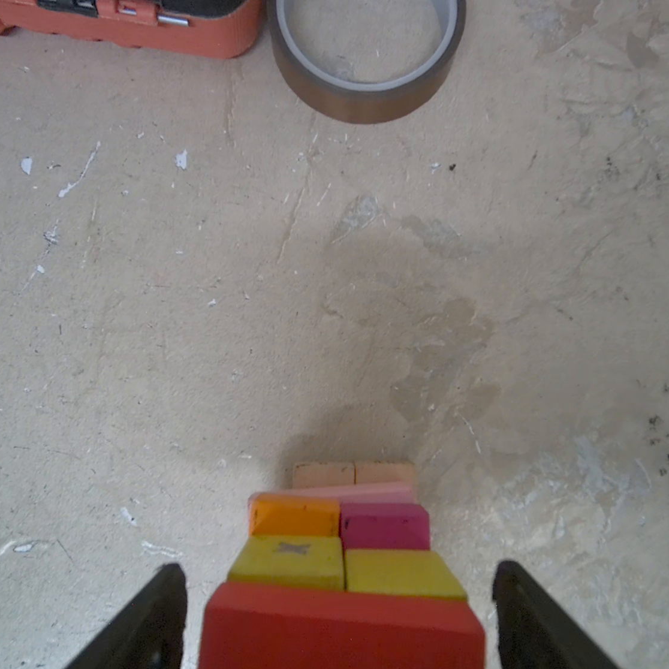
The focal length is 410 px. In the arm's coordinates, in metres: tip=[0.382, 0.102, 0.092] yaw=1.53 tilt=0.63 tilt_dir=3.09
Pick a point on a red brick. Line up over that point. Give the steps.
Red brick: at (340, 654)
Spot straight below the gripper: (333, 588)
Gap right in the image: about 0.001 m
Gap up in the image: about -0.009 m
Image right, in the arm's axes = (cos(yaw), sin(yaw)) = (cos(1.53), sin(1.53)) = (0.041, 0.999)
Image up, in the arm's axes = (-sin(yaw), cos(yaw)) = (-0.999, 0.041)
Move = gap right * image right + gap up * image up = 0.001 * (0.041, 0.999) + (-0.009) * (-0.999, 0.041) = (0.009, 0.001) m
Goal = tip + move = (0.382, 0.102) + (0.009, 0.001) = (0.391, 0.103) m
Distance to move = sqrt(0.009^2 + 0.001^2) = 0.009 m
Already lined up (within 0.02 m)? 0.009 < 0.02, so yes
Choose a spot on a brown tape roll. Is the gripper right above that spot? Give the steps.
Brown tape roll: at (367, 61)
Spot straight below the gripper: (333, 588)
Gap right in the image: about 0.017 m
Gap up in the image: about 0.201 m
Image right, in the arm's axes = (cos(yaw), sin(yaw)) = (cos(1.53), sin(1.53)) = (0.041, 0.999)
Image up, in the arm's axes = (-sin(yaw), cos(yaw)) = (-0.999, 0.041)
Move = gap right * image right + gap up * image up = 0.017 * (0.041, 0.999) + 0.201 * (-0.999, 0.041) = (-0.200, 0.025) m
Goal = tip + move = (0.382, 0.102) + (-0.200, 0.025) = (0.182, 0.127) m
Distance to move = sqrt((-0.200)^2 + 0.025^2) = 0.202 m
Lined up (within 0.02 m)? 0.202 >= 0.02, so no
